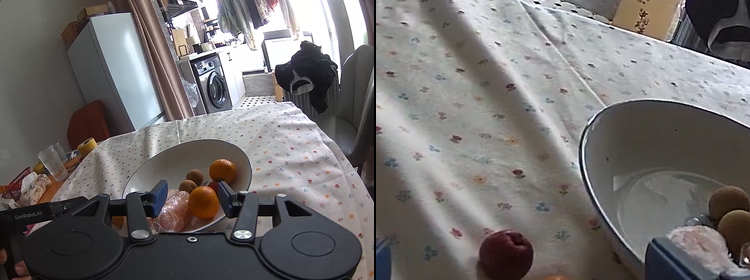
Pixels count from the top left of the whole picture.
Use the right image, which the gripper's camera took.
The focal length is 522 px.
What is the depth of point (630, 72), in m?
0.477
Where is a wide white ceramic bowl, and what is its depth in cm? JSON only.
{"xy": [667, 125], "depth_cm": 35.4}
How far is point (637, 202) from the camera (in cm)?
30.9
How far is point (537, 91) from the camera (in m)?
0.404
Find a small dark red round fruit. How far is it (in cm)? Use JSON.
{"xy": [504, 253], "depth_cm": 23.3}
